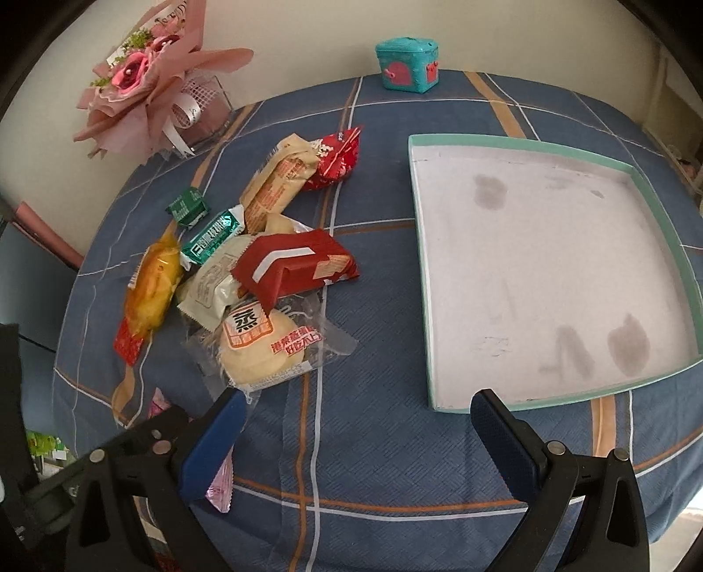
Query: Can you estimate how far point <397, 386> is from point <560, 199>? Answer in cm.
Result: ~22 cm
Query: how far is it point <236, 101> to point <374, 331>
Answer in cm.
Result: ~56 cm
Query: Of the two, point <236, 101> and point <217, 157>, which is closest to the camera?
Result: Point <217, 157>
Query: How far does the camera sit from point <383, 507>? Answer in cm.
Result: ~13 cm
